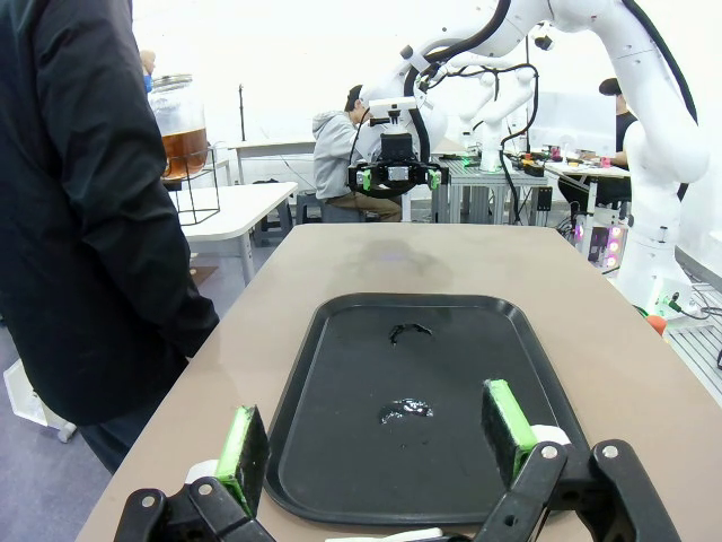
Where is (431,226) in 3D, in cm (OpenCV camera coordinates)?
(15.1, -11.1, 86.9)

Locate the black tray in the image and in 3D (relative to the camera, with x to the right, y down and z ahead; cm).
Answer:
(416, 407), at (5.1, 12.1, 36.7)

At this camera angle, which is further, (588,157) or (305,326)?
(588,157)

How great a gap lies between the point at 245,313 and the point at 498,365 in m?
0.337

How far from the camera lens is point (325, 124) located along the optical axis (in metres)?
2.392

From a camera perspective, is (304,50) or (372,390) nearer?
(372,390)

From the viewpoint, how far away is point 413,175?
2.107 feet

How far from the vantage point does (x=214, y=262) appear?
10.378 ft

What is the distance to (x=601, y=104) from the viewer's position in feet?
6.363

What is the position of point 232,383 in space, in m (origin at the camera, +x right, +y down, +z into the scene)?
(-0.136, 0.112, 0.409)

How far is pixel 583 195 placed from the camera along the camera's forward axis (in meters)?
2.481

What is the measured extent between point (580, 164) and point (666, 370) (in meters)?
2.336

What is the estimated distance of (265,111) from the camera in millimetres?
3616

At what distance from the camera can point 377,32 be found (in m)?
3.225

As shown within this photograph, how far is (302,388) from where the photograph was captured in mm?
398

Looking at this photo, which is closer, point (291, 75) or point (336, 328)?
point (336, 328)

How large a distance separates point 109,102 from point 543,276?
0.654 m

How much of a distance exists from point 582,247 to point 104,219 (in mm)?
2732
